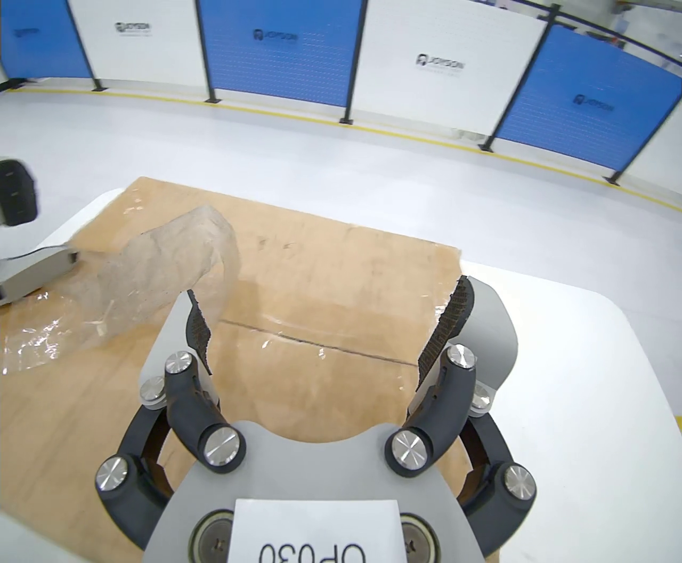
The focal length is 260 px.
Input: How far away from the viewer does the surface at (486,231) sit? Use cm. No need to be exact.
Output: 161 cm
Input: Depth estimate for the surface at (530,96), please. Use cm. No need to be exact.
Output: 216 cm
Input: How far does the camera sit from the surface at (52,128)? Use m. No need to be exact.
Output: 1.85 m
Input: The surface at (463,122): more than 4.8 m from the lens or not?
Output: no
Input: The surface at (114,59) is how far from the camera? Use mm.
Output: 2361 mm
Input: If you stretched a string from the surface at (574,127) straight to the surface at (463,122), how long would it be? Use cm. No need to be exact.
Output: 111 cm
